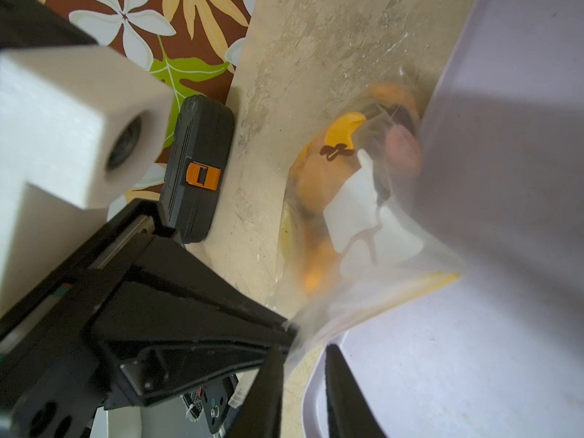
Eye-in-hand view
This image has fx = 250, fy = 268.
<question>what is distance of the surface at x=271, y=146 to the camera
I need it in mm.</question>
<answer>Somewhere near 346 mm.</answer>
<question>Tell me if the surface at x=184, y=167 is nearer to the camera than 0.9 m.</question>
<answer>Yes</answer>
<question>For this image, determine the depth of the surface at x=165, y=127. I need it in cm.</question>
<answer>I'd estimate 8.4 cm.</answer>
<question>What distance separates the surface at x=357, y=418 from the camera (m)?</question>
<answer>The surface at x=357, y=418 sits about 0.061 m away.</answer>
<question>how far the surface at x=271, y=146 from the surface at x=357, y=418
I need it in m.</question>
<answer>About 0.322 m.</answer>
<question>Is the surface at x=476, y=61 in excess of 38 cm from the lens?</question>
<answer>No</answer>
